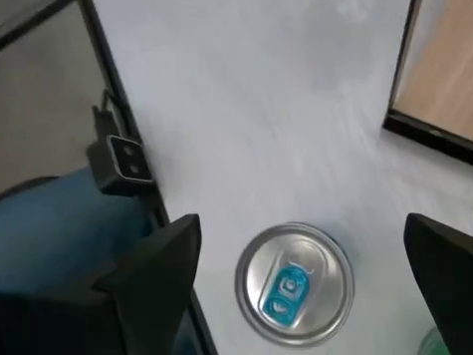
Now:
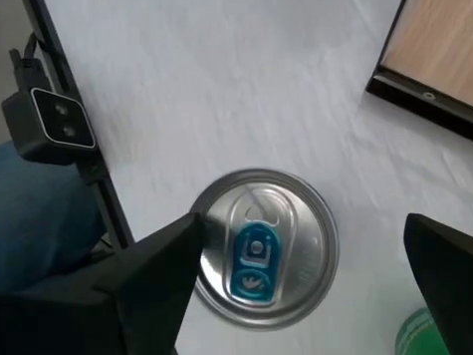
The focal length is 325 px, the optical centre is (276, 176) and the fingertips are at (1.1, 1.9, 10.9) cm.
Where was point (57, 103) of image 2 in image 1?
[125, 146]
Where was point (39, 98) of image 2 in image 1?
[114, 143]
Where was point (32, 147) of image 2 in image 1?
[108, 182]
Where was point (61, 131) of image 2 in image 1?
[128, 169]
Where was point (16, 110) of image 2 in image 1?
[97, 154]
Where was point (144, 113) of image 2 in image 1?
[192, 150]
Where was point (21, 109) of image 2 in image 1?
[100, 153]
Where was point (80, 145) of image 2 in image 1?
[142, 179]
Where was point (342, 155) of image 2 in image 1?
[363, 182]
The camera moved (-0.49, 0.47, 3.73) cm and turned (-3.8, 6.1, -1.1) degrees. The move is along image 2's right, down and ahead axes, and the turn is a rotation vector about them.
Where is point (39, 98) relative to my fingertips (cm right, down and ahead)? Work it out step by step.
Same point in image 1: (114, 143)
Lens distortion: small, but the parallax is too slight for a reliable depth
Depth by eye ≈ 21.9 cm
Right of the camera ≈ -16.2 cm
Down from the camera ≈ -5.3 cm
From the fingertips = (right, down, depth) - fingertips = (-16.2, -5.3, 21.9) - (1.1, 1.9, 10.9) = (-17.3, -7.2, 11.0) cm
Is that point where the fingertips would close? no
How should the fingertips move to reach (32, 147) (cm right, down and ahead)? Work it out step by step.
Same point in image 1: (108, 182)
Lens distortion: small, but the parallax is too slight for a reliable depth
Depth by eye ≈ 21.2 cm
Right of the camera ≈ -16.1 cm
Down from the camera ≈ -1.9 cm
From the fingertips = (right, down, depth) - fingertips = (-16.1, -1.9, 21.2) - (1.1, 1.9, 10.9) = (-17.2, -3.8, 10.3) cm
Is that point where the fingertips would close? no
